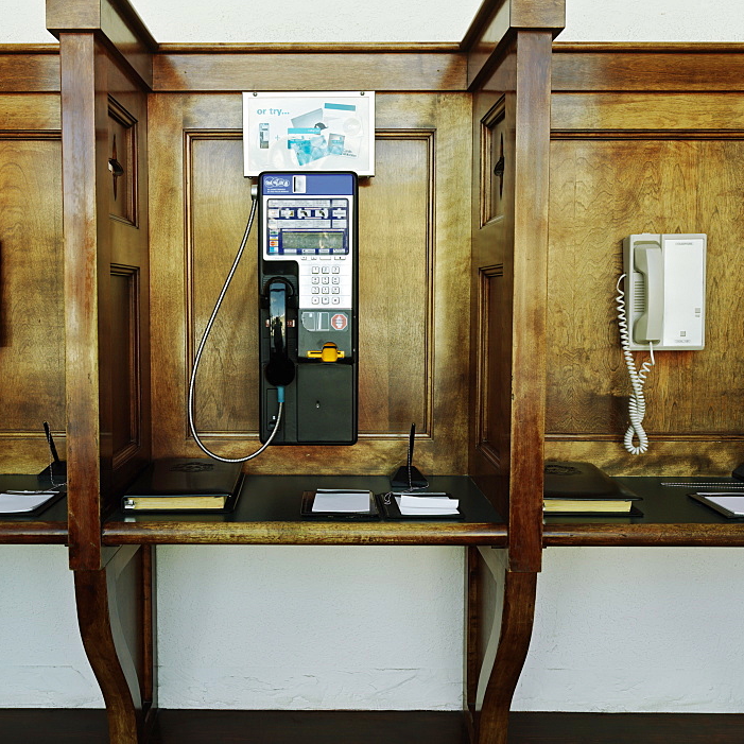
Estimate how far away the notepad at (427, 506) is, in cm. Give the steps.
Opposite edges: (396, 504), (458, 506)
Physical span ~ 14.5 cm
Apparent span = sqrt((458 - 396)**2 + (506 - 504)**2) = 62 px
Focal length ~ 720 px
Depth = focal length * physical span / apparent span = 720 * 14.5 / 62 = 168.4 cm
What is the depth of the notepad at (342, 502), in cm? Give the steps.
Opposite edges: (313, 501), (372, 503)
Physical span ~ 14.3 cm
Apparent span = sqrt((372 - 313)**2 + (503 - 501)**2) = 59 px
Depth = focal length * physical span / apparent span = 720 * 14.3 / 59 = 174.5 cm
